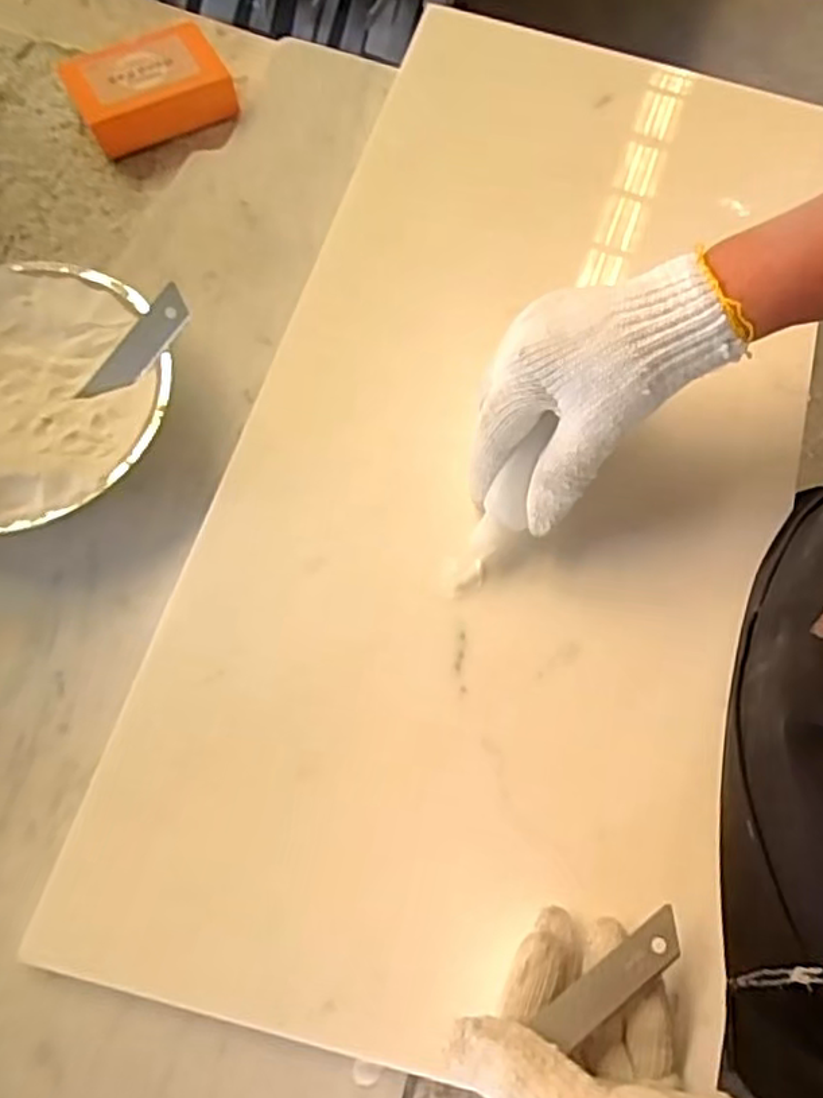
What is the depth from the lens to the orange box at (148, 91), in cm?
50.5
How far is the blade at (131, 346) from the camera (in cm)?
40.6
